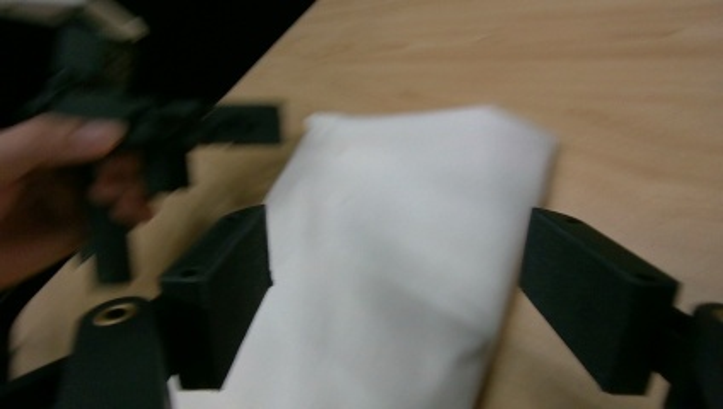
Going straight from pixel (340, 217) to the cloth seen at (393, 256) covers 4.3 cm.
From the viewpoint of this photo, the cloth seen at (393, 256) is 17.5 cm away.
The depth of pixel (624, 84) exceeds that of pixel (508, 322) by 3.8 cm.
Between pixel (508, 322) and pixel (624, 84), the distance is 13.2 cm.
Along the camera's viewing axis, pixel (340, 217) is 20.3 cm out.
From the camera, pixel (314, 111) is more distant than pixel (343, 167) by 9.5 cm.
From where the picture was taken, pixel (652, 227) is about 13.7 cm away.
